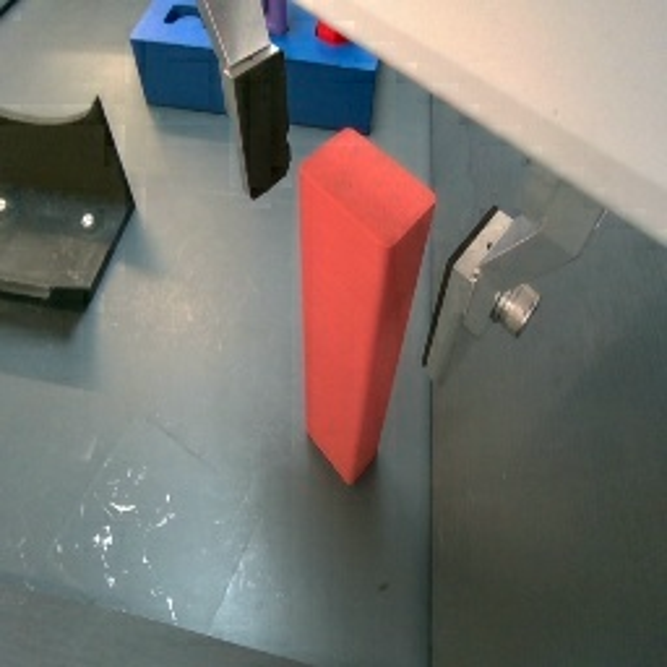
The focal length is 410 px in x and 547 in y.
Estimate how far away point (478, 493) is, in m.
0.21
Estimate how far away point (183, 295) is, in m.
0.30
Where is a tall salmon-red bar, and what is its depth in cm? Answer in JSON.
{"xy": [366, 220], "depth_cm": 12.3}
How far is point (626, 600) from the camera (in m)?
0.15
